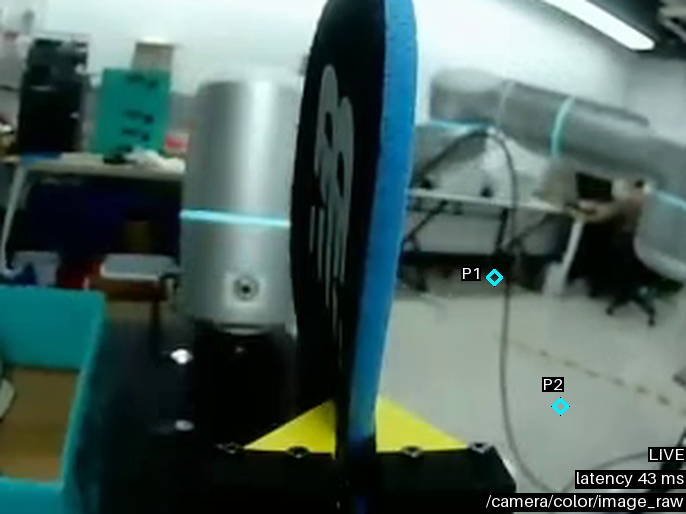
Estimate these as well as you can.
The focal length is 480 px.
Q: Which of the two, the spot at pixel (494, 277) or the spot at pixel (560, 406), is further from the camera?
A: The spot at pixel (494, 277), by depth.
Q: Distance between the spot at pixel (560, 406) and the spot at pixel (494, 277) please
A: Best guess: 189 centimetres.
